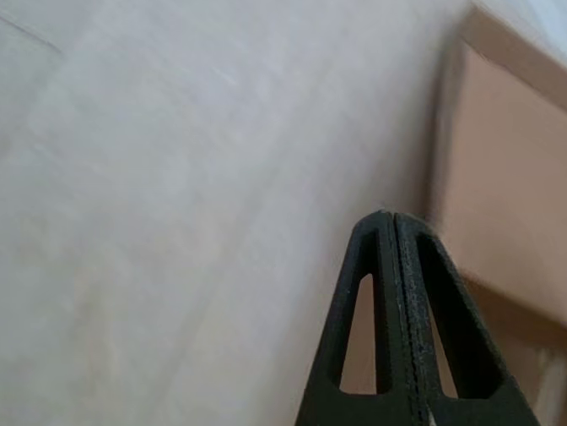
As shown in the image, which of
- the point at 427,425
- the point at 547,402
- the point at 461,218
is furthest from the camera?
the point at 547,402

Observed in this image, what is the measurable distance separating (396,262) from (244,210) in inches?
16.19

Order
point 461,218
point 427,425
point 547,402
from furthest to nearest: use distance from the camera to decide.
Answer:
point 547,402, point 461,218, point 427,425

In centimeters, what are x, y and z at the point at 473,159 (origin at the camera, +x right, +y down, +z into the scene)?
(17.2, -4.9, 48.1)

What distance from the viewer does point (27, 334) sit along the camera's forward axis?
17.62 inches

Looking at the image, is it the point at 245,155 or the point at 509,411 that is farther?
the point at 245,155

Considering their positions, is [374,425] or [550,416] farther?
[550,416]

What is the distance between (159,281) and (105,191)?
0.286 ft

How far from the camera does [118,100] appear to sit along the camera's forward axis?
488mm

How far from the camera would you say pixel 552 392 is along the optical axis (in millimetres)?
561

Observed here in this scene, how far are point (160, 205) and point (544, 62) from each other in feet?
1.423

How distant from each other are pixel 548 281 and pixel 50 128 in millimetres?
437

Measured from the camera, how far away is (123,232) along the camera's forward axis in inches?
18.80

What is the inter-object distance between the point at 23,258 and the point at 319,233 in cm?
25.0

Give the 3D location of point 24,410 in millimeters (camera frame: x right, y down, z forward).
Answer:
(-201, 154, 439)

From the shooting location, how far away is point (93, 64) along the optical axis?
48.6 cm

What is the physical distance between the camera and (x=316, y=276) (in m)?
0.519

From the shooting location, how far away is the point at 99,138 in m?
0.480

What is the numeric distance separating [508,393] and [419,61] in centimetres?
54.9

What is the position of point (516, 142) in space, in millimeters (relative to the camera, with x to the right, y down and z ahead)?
(233, -71, 529)

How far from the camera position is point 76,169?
0.472 meters

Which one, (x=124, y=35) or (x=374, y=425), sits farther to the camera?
(x=124, y=35)

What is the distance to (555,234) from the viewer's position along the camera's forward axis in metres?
0.482
